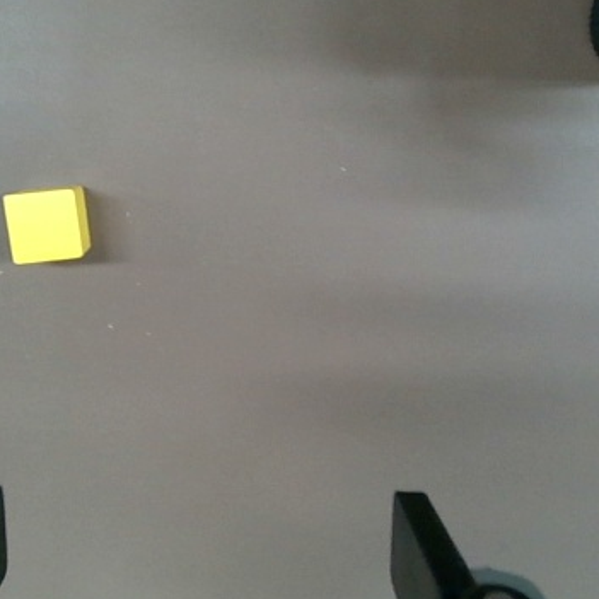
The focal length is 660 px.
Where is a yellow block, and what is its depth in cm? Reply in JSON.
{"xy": [48, 220], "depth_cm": 46.3}
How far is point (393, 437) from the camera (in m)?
0.573
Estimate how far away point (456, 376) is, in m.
0.568
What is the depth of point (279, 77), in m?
0.509
